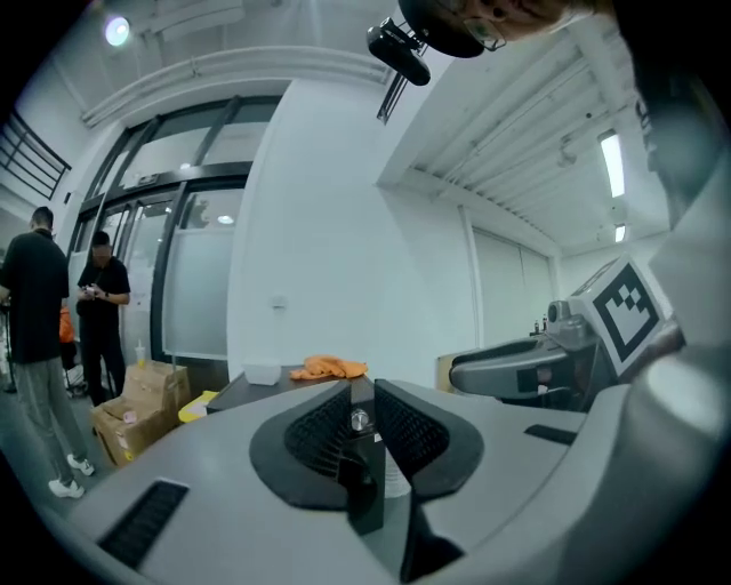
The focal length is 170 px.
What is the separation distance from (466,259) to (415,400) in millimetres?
2054

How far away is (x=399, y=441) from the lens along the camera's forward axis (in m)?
0.078

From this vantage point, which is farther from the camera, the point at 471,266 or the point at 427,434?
the point at 471,266

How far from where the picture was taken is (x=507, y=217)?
2.023 m

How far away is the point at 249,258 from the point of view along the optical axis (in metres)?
1.157

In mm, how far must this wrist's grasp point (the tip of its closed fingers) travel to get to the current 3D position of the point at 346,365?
716

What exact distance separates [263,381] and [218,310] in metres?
1.164

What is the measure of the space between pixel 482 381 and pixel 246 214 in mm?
1649

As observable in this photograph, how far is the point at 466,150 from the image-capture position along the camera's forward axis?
48.96 inches

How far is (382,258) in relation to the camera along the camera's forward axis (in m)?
1.449

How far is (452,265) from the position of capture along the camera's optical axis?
1.676 meters

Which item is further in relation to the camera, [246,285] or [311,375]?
[246,285]

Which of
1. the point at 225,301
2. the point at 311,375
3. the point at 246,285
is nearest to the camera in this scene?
the point at 311,375

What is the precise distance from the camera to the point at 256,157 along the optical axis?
1225mm

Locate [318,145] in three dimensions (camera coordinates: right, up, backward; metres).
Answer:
(-0.472, 1.503, -1.402)

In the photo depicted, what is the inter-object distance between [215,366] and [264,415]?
1864 millimetres

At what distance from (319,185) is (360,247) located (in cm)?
68.8

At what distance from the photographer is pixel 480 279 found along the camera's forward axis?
5.735 ft

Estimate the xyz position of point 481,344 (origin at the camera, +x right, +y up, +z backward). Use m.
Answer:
(1.283, -0.560, -1.649)

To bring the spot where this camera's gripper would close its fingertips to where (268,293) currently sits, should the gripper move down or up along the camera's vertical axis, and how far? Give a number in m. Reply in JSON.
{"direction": "up", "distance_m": 0.058}

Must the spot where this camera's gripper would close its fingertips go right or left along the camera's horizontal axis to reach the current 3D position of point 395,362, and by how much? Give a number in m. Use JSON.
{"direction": "right", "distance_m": 0.254}

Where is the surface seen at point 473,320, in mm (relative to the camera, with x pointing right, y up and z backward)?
(1181, -292, -1685)

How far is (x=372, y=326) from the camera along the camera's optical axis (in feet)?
4.480

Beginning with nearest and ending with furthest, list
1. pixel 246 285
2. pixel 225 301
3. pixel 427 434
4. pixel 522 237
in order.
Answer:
pixel 427 434 → pixel 246 285 → pixel 225 301 → pixel 522 237

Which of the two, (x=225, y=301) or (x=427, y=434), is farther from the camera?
(x=225, y=301)

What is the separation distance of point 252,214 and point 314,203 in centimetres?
52.1

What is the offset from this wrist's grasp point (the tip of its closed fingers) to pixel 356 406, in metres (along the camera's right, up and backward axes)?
(-0.033, -0.316, -0.397)
